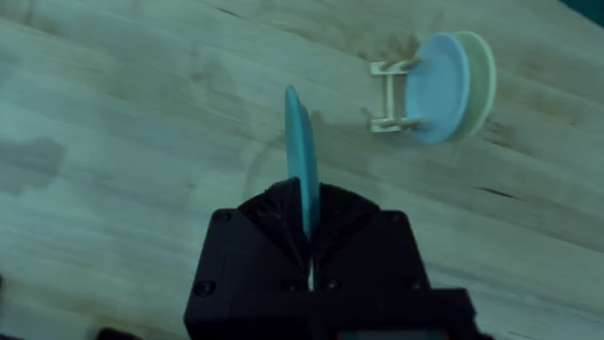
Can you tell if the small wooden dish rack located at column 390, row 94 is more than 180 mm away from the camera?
Yes.
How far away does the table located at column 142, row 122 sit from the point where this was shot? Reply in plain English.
The depth is 410 mm.
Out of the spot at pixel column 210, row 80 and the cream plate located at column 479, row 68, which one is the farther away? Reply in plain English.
The spot at pixel column 210, row 80, I'd say.
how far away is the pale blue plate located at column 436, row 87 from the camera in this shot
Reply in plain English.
I'd estimate 362 mm.
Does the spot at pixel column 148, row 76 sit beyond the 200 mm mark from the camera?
Yes.
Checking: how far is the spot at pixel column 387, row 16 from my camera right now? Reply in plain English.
It's roughly 421 mm from the lens.
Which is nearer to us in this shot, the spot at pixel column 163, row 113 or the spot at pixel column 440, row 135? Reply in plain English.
The spot at pixel column 440, row 135, I think.
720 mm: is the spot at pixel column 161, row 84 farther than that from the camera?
No.
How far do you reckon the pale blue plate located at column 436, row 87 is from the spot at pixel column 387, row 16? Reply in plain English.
Close to 122 mm.
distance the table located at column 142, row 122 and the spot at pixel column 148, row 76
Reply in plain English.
It's about 55 mm.
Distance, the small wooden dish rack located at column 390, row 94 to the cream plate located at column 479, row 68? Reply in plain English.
I get 117 mm.
